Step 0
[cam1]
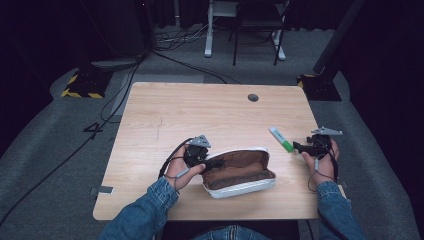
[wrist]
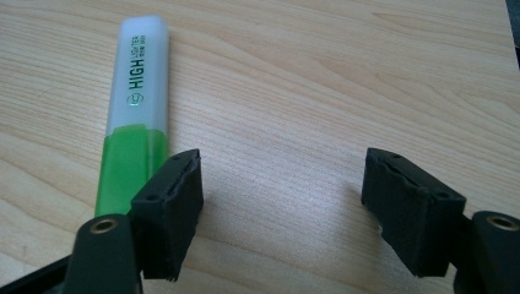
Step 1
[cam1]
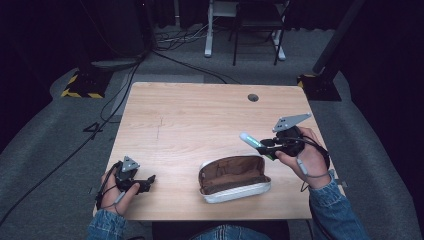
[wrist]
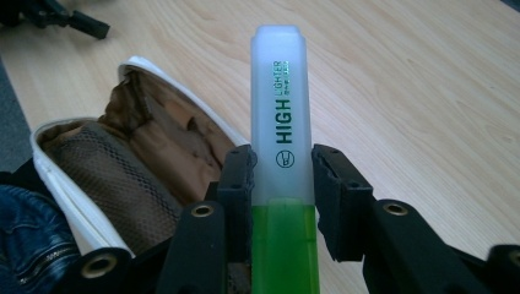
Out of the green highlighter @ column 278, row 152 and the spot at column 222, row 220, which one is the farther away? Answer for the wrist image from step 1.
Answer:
the green highlighter @ column 278, row 152
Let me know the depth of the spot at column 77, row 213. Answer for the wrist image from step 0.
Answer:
10.6 centimetres
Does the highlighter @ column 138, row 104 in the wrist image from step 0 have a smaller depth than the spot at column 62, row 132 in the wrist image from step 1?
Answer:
yes
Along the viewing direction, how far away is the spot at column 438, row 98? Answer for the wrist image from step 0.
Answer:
13.6 centimetres
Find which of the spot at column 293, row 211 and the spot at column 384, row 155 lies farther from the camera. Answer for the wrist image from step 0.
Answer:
the spot at column 293, row 211
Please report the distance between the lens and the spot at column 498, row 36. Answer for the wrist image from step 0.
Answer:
16.0 centimetres
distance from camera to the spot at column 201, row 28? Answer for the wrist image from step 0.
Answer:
16.5 centimetres
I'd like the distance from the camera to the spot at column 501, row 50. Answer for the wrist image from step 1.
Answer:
33.4 centimetres
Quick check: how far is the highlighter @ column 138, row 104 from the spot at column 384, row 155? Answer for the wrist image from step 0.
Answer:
10.0 centimetres
